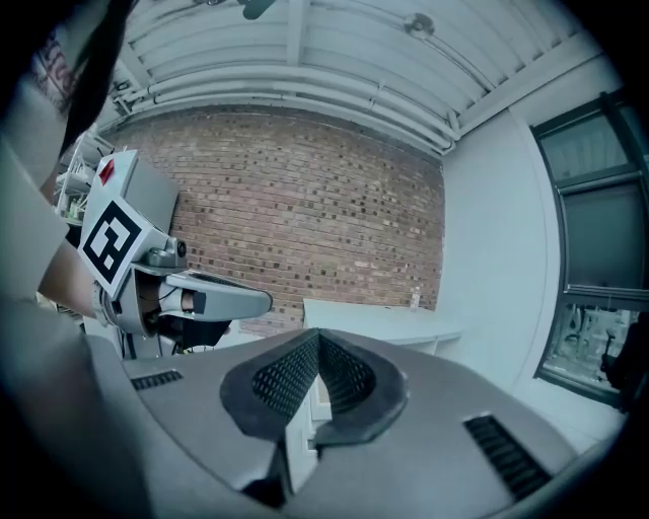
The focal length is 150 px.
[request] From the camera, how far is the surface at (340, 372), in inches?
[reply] 3 in or so.
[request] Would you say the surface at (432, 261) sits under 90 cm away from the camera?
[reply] no
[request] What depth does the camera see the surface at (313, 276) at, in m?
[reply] Close to 1.21 m.
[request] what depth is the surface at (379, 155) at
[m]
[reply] The camera is 1.32 m from the surface at (379, 155).
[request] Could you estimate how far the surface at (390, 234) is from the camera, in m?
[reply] The depth is 1.33 m.
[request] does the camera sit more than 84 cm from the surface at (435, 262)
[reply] yes
